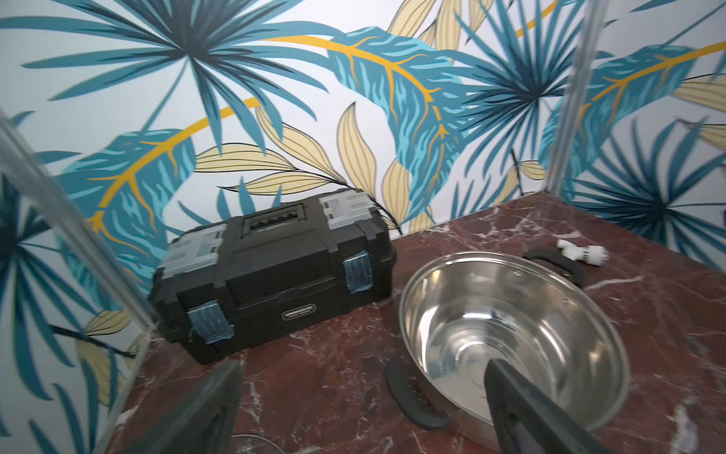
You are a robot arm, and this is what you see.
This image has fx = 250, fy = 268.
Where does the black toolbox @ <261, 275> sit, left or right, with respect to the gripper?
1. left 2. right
1
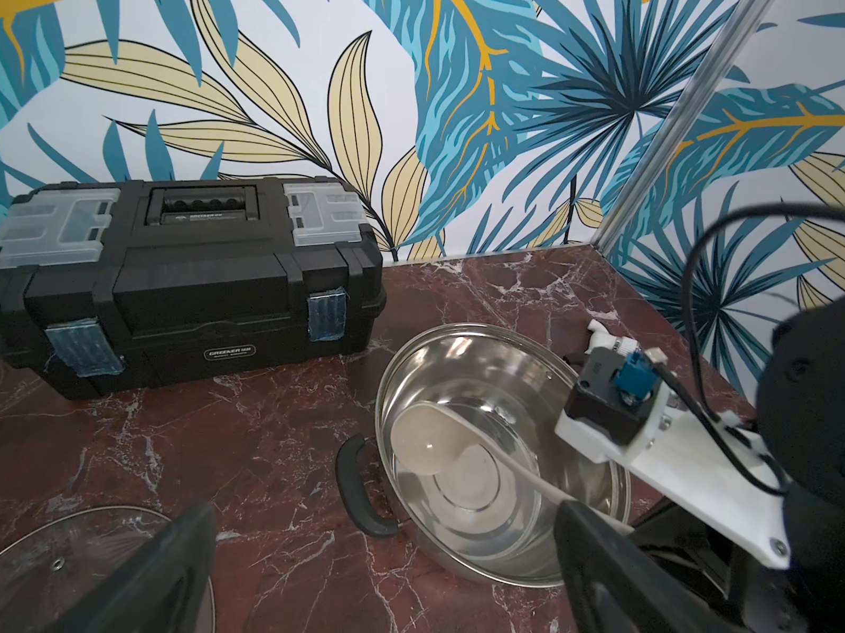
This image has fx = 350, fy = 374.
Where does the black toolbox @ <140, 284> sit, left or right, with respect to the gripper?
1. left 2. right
1
